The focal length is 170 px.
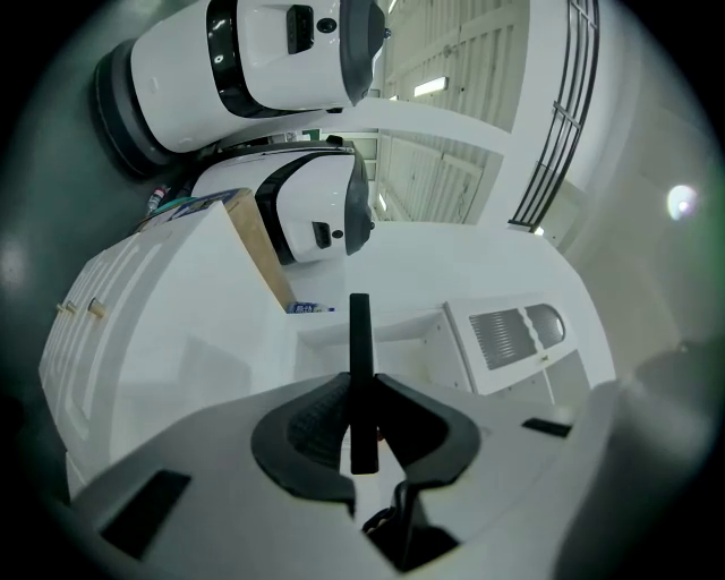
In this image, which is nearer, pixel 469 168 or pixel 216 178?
pixel 216 178

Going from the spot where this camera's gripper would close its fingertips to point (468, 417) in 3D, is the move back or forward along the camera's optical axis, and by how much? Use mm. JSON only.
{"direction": "back", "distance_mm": 59}

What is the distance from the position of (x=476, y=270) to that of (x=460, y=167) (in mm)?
1601

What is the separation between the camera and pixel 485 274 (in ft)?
3.645

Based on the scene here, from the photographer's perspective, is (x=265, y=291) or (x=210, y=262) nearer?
(x=210, y=262)

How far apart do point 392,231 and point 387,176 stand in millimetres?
4447

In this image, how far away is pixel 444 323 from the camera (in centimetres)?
49.9

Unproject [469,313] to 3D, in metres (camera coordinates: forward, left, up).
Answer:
(0.496, -0.349, -0.076)

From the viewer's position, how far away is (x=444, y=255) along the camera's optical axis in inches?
48.32

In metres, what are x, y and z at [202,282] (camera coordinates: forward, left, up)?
(0.176, 0.208, 0.009)

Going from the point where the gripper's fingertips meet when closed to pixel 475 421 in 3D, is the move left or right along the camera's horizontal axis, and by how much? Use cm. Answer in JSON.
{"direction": "right", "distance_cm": 3.4}

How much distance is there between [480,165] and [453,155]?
62.1 cm

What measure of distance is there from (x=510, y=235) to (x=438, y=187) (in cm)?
144.6

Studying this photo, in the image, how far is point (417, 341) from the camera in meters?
0.682

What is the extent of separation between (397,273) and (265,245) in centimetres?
79.2

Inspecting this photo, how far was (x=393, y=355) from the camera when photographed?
2.147 ft

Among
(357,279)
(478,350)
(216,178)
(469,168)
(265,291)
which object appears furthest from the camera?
(469,168)

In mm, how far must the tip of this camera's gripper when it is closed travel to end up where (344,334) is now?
483

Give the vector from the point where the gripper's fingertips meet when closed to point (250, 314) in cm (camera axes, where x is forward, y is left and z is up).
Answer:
(18.8, 22.2, 0.5)

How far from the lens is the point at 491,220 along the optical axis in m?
1.555

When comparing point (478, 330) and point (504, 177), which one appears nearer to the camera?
point (478, 330)

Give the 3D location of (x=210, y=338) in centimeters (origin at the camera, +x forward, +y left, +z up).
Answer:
(18.3, 20.4, -6.6)

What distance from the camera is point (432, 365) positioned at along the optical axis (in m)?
0.574

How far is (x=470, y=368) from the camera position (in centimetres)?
39.3

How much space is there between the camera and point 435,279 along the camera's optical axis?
106.5 centimetres

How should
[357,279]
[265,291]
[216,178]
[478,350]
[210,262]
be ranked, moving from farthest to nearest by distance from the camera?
1. [357,279]
2. [216,178]
3. [478,350]
4. [265,291]
5. [210,262]

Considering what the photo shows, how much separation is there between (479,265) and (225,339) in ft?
4.929
